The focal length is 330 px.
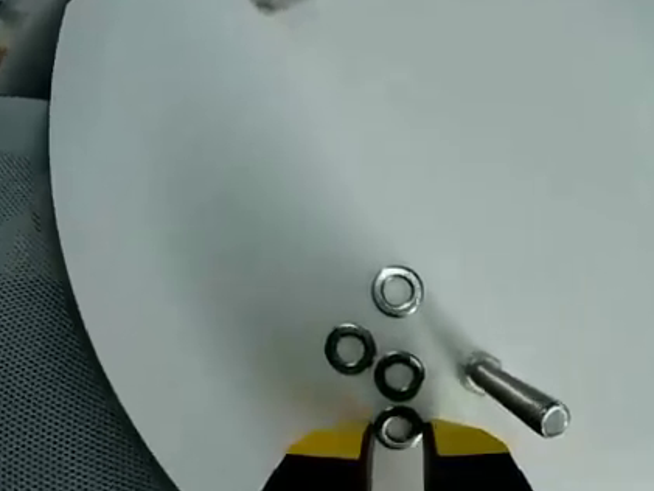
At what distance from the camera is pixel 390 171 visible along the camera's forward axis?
0.422 feet

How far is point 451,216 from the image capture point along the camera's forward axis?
4.81 inches

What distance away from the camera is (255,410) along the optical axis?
12.1cm

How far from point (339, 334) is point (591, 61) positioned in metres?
0.208

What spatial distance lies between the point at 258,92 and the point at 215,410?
0.475 feet

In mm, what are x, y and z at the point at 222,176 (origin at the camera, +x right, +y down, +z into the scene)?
(-47, -31, 139)

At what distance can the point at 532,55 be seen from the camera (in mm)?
129

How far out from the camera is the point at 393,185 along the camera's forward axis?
127mm

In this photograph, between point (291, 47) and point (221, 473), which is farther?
point (291, 47)

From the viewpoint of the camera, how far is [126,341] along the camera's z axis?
0.135m

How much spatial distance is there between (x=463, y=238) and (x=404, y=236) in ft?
0.077

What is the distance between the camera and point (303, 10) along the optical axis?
152mm

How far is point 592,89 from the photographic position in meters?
0.122

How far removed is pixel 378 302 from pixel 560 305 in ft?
0.254

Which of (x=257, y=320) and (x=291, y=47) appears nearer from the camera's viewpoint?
(x=257, y=320)

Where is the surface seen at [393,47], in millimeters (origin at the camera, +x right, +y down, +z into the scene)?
(28, -99, 139)

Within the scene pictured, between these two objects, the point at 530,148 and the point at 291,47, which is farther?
the point at 291,47
